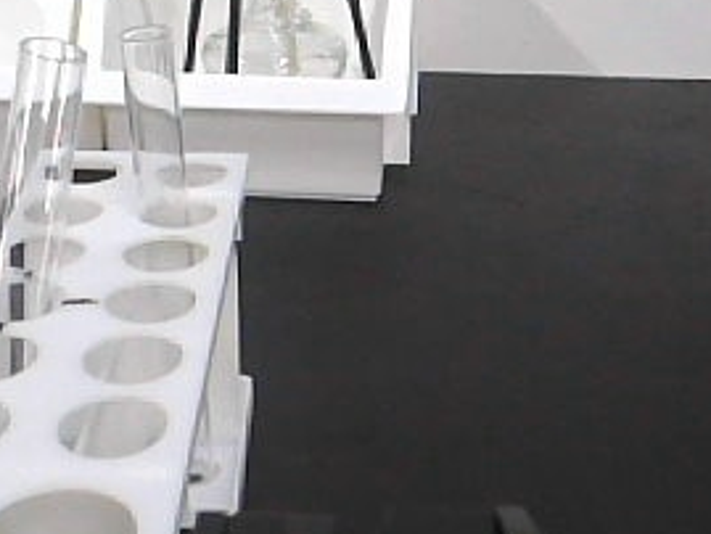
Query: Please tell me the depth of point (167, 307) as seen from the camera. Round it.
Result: 34 cm
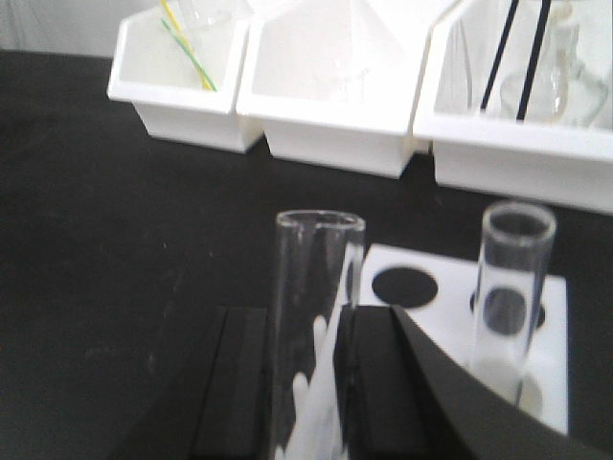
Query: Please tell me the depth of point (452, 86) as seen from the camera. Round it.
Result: 37 cm
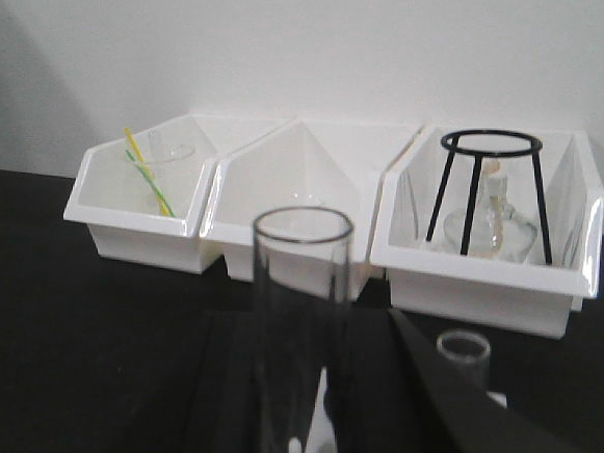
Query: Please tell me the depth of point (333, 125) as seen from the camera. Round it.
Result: 61 cm
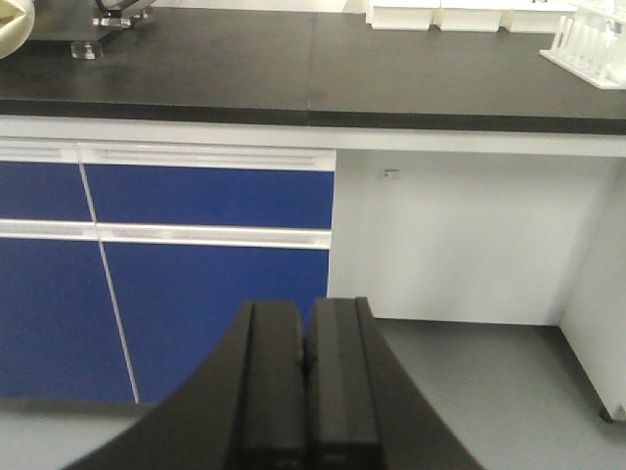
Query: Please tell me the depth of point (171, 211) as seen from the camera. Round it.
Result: 77 cm
